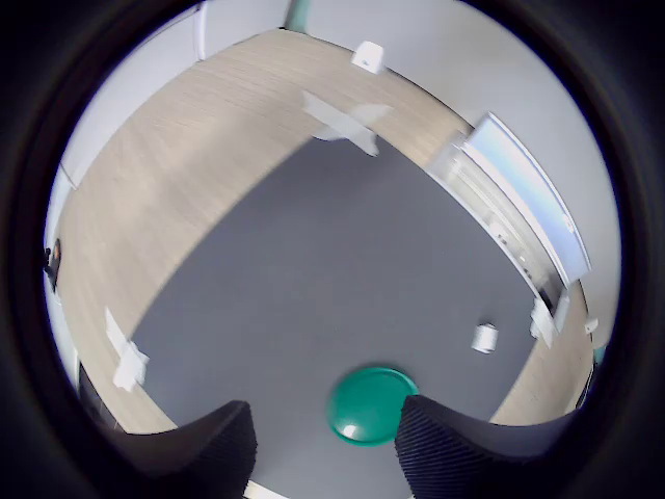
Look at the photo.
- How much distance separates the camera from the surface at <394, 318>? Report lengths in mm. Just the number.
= 260
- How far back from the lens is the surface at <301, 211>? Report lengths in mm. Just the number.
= 272
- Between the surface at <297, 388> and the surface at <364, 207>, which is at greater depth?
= surface at <364, 207>
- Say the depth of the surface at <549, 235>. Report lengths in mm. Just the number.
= 319
